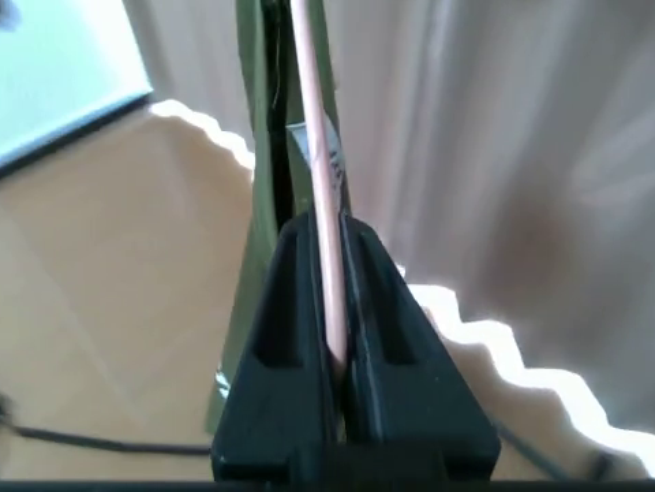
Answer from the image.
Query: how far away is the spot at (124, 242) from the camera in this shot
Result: 1365 mm
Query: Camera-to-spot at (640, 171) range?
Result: 654 mm
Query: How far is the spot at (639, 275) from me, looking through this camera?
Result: 761 mm
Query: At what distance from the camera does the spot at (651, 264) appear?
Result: 735 mm
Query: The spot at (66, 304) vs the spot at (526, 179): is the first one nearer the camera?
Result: no
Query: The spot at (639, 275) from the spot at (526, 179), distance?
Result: 240 mm
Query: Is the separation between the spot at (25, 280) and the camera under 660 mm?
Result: no
